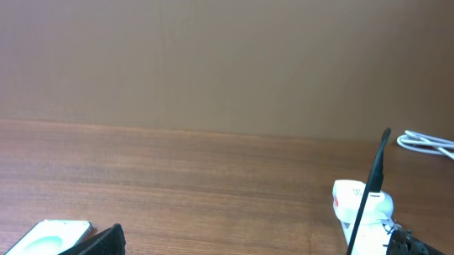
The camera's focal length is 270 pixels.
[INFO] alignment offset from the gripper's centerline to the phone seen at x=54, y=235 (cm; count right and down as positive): (-24.2, 16.3)
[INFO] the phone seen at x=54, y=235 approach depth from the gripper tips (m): 0.174
